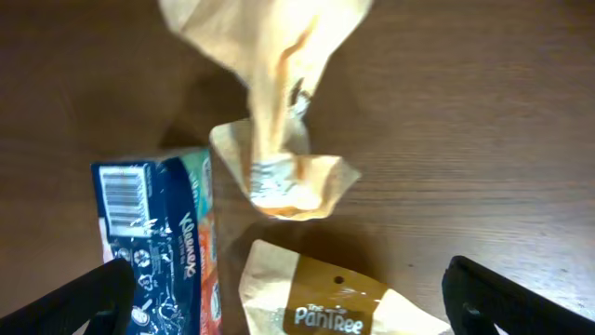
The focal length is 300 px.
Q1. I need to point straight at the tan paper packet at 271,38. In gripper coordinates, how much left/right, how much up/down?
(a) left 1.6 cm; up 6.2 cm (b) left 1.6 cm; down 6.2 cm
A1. (a) left 1.6 cm; up 6.2 cm

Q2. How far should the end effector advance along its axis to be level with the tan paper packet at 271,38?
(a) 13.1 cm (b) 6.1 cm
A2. (a) 13.1 cm

